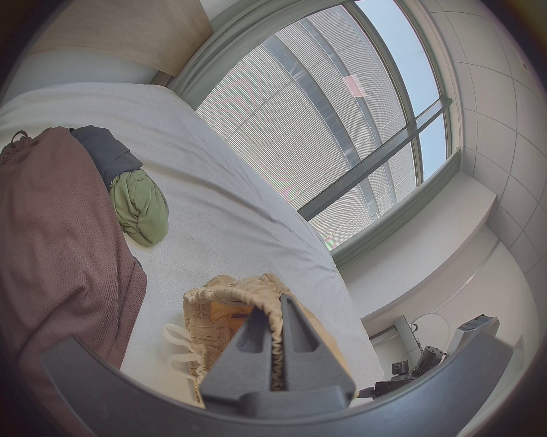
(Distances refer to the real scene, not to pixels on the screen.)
Prompt: Calculate the distance from the spot at (214,125) to the spot at (327,189).
Response: About 1201 mm apart.

Prompt: What depth would a depth sensor at the camera report for the spot at (395,121)?
Response: I'd say 1098 mm.

Prompt: In three-dimensional space, how far apart are the spot at (354,194) and the spot at (318,118)?
Response: It comes to 857 mm.

Prompt: The spot at (214,125) is how far from the camera?
Response: I'd estimate 958 mm.

Prompt: Between the spot at (285,302) and the spot at (395,121), what's the distance?
Response: Roughly 1959 mm.

Prompt: Measured from the camera, is the spot at (285,302) farther than the spot at (327,189)?
Response: no

Prompt: Depth of the spot at (354,194) minus depth of the spot at (318,118)?
Response: That's about 411 mm.

Prompt: For this image, determine the depth of the spot at (325,190).
Response: Close to 1483 mm.

